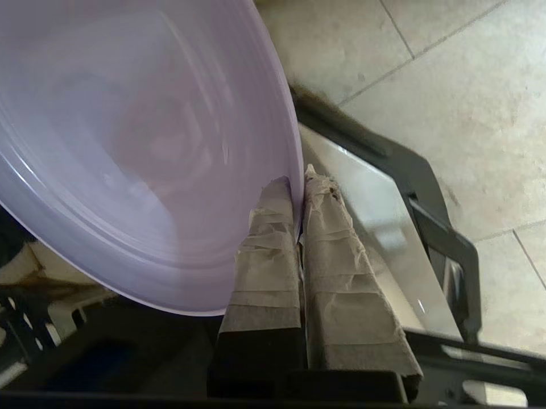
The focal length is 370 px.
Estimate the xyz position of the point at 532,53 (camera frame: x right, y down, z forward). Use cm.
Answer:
(35.1, -20.5, 49.7)

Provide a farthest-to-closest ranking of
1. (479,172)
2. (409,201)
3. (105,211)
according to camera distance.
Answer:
(479,172) → (409,201) → (105,211)

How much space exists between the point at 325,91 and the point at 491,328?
585mm

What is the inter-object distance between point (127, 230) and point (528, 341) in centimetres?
83.1

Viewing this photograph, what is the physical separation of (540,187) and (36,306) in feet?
2.582

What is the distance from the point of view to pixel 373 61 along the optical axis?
0.592 metres

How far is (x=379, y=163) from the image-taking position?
433 millimetres

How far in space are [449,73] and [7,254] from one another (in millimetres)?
1319

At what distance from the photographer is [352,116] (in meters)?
0.653

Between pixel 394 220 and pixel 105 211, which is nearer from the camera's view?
pixel 105 211

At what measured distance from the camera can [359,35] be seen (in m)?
0.581

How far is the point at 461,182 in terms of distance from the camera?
628 millimetres

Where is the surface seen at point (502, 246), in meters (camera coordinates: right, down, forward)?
(0.409, 0.075, 0.655)

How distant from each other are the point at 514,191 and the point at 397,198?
29.5 cm

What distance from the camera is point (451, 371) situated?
9.49 inches

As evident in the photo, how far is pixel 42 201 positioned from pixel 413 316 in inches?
17.77

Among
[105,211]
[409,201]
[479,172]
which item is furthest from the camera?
[479,172]

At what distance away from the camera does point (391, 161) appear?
1.464 ft

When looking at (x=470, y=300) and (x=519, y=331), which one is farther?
(x=519, y=331)

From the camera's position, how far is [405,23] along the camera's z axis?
1.786 feet

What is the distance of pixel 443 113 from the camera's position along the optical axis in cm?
58.5

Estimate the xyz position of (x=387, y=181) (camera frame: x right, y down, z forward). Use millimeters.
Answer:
(133, -27, 430)

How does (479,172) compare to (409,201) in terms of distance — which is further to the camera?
(479,172)
